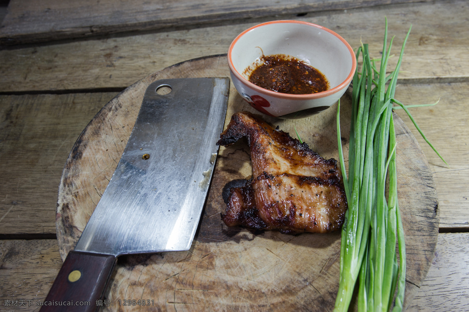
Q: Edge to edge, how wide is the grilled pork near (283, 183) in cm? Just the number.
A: 8.8
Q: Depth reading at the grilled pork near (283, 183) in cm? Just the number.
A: 27.4
